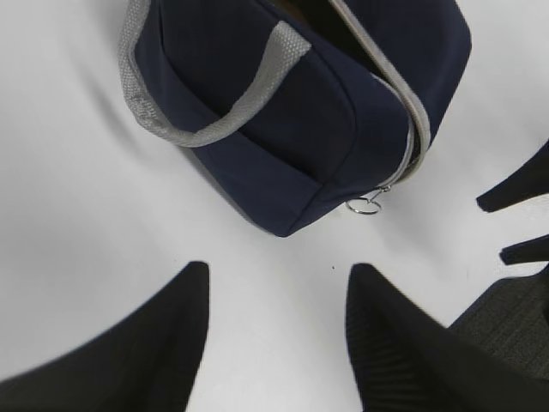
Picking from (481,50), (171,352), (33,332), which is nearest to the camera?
(171,352)

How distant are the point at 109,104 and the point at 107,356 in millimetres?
284

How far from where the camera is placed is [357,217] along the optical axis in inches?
14.28

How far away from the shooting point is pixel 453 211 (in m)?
0.39

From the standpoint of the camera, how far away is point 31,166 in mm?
298

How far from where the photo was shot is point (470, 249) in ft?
1.27

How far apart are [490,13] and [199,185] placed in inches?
14.51

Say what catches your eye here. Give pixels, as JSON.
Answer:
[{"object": "bag", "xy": [283, 112]}]

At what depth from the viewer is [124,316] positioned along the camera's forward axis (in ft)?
0.96

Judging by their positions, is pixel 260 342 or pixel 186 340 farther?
pixel 260 342

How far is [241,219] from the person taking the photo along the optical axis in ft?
1.10

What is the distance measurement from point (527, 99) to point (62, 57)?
1.429 feet

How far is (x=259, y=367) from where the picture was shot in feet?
1.02

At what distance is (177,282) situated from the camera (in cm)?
10.0

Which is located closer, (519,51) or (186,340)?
(186,340)

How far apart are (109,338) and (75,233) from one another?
0.806ft

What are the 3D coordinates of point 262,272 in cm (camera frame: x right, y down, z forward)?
(-0.9, 6.3, 32.9)

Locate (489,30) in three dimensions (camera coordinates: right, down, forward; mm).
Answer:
(227, -171, 451)
